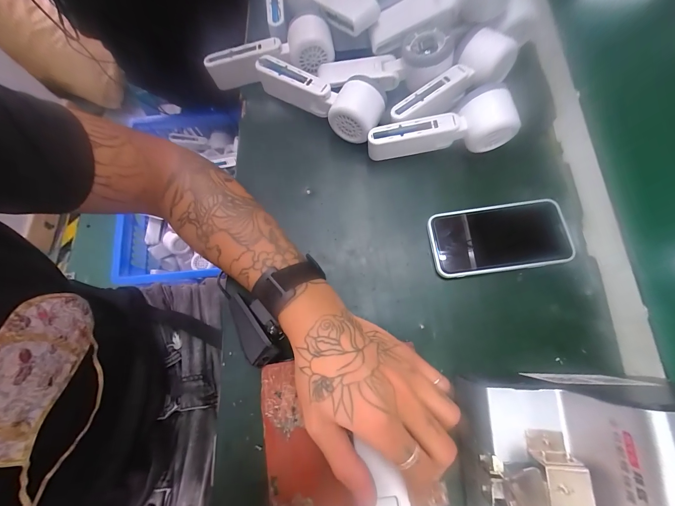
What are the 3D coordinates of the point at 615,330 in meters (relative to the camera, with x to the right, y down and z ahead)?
(0.276, 0.077, 0.291)

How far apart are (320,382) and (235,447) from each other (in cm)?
14.8

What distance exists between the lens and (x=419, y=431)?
203 mm

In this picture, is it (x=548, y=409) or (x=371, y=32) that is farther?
(x=371, y=32)

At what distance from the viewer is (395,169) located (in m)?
0.367

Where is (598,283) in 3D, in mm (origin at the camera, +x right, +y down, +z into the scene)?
(273, 32, 307)

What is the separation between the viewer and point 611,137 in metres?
0.394

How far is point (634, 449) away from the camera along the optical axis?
0.162m

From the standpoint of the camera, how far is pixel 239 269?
27.2cm

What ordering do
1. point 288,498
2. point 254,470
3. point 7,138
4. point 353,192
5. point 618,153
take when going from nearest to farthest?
point 7,138
point 288,498
point 254,470
point 353,192
point 618,153

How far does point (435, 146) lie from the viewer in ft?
1.162

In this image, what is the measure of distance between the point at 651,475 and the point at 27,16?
1813mm

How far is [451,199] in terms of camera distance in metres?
0.338

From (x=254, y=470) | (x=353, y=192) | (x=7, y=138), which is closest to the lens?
(x=7, y=138)

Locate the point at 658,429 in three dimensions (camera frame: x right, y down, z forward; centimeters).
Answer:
(16.8, 9.2, 15.3)

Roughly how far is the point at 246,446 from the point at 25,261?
0.248m

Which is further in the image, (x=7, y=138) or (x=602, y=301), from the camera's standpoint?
(x=602, y=301)

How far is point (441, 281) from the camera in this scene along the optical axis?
1.066 feet

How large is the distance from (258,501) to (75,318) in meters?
0.236

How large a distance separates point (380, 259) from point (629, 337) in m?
0.255

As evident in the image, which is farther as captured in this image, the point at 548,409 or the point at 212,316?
the point at 212,316

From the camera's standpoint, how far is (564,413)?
0.695ft

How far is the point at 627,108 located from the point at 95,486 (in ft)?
2.484
